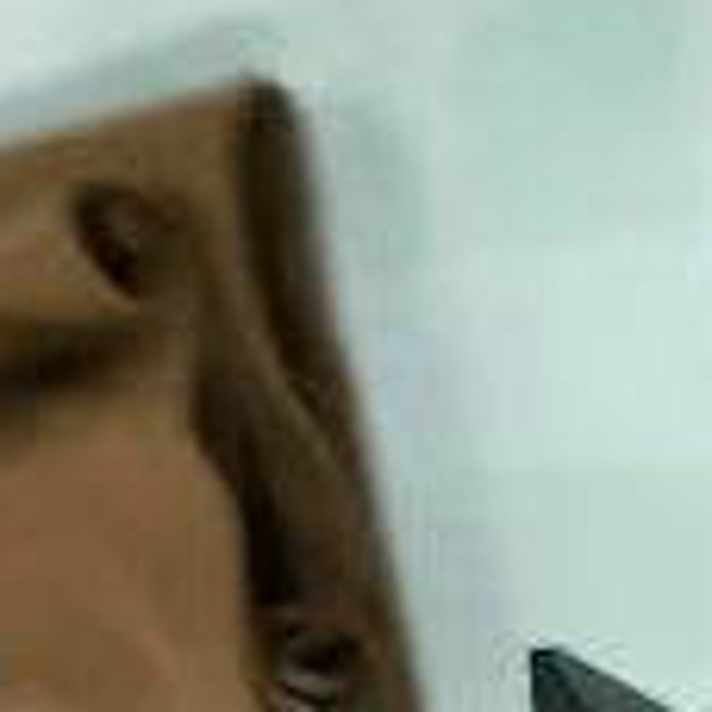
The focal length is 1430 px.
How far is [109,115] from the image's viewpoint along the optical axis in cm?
29.8

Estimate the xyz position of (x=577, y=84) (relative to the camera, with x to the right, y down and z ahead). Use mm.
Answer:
(36, -44, 239)

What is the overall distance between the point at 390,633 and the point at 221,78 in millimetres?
116

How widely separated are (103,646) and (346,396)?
8.2cm

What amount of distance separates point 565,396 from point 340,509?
54 millimetres

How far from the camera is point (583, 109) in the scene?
24.0 cm

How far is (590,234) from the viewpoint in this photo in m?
0.24

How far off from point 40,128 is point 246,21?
0.06 meters

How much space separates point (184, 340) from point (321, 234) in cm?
3.5

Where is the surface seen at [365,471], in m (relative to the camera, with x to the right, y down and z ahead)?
(0.002, 0.023, 0.282)

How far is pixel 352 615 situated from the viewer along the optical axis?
285 millimetres

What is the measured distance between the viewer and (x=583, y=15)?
0.24 meters

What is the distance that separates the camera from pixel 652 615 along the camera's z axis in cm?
25.5

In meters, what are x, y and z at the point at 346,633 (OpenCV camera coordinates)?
(-0.002, 0.056, 0.286)

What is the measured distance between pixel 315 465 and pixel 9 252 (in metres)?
0.08

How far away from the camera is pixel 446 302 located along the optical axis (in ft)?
0.87

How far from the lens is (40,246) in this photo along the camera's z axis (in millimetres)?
291

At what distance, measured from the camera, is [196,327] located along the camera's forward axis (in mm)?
282
